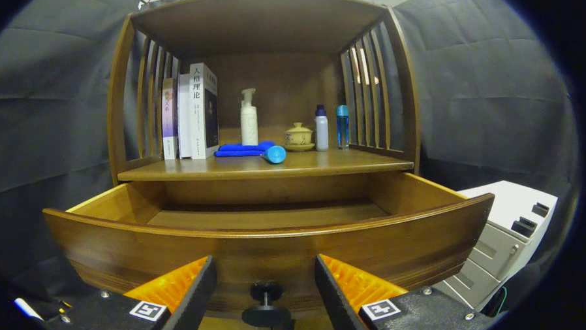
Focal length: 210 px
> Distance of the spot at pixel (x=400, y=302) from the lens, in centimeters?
6.7cm
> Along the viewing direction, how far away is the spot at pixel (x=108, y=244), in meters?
0.124m
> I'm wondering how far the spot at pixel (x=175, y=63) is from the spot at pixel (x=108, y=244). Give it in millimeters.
612mm
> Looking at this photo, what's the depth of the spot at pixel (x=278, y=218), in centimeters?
41.0cm
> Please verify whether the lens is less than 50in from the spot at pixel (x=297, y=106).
yes
